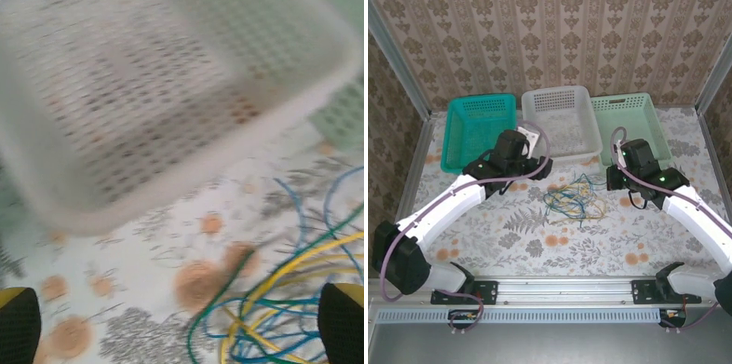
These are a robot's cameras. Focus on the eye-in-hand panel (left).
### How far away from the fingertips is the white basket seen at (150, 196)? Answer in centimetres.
Roughly 11.8 centimeters.

